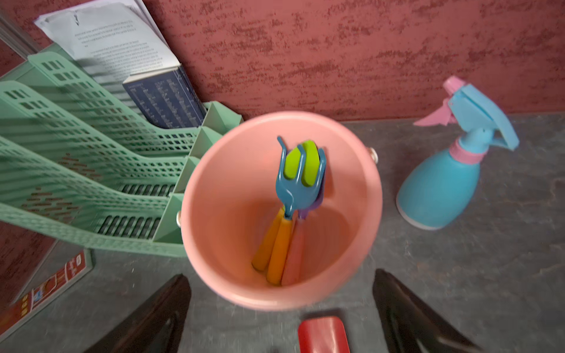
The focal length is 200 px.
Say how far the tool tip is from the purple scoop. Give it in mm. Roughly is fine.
211 millimetres.
